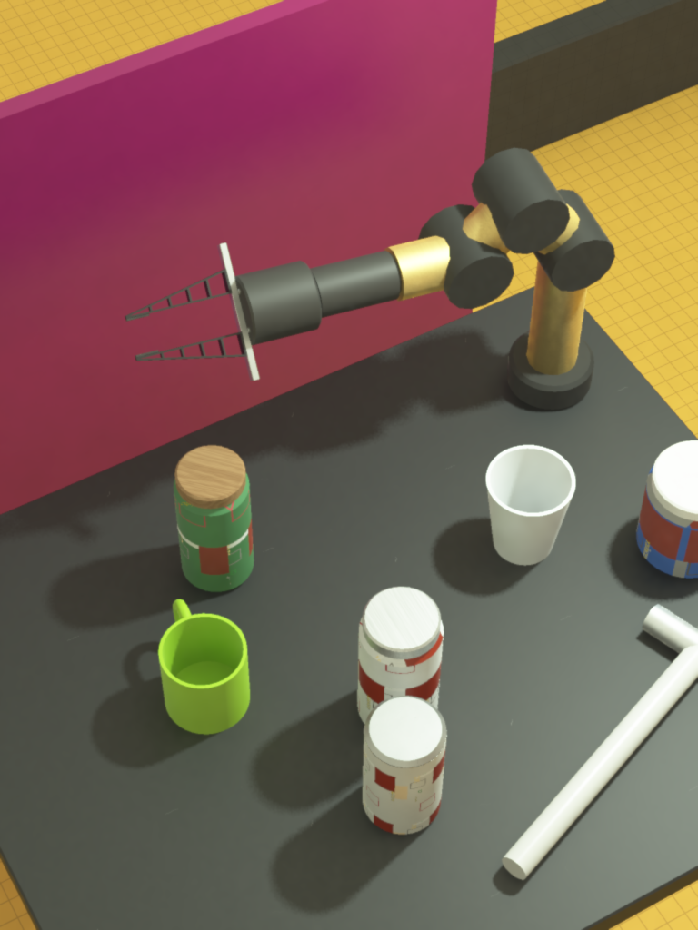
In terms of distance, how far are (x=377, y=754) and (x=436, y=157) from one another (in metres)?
0.755

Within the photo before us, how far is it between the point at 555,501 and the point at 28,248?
54.9 centimetres

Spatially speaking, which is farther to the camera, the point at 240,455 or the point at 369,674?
the point at 240,455

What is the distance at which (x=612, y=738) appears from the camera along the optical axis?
5.513 ft

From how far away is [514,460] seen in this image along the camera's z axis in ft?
5.889

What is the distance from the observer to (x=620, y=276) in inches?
121.08

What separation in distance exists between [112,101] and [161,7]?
175.9cm

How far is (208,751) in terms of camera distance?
1698mm

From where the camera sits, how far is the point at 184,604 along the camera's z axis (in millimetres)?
1712

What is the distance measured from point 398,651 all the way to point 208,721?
20.1cm

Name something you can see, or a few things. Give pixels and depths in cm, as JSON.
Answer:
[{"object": "can", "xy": [403, 764], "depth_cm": 155.5}, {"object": "mug", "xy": [203, 664], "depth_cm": 174.7}]

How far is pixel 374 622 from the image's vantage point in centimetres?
160.9

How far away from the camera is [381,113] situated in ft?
6.488

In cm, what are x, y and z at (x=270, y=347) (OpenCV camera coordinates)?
(-8.6, -12.9, 215.7)

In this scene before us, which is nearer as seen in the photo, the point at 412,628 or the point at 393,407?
the point at 412,628

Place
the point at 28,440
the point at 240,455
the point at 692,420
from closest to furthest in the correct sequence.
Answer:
1. the point at 240,455
2. the point at 28,440
3. the point at 692,420

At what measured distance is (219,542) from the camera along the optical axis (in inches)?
68.23

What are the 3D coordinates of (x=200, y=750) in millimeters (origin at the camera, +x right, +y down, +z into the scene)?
(-128, 246, 1698)
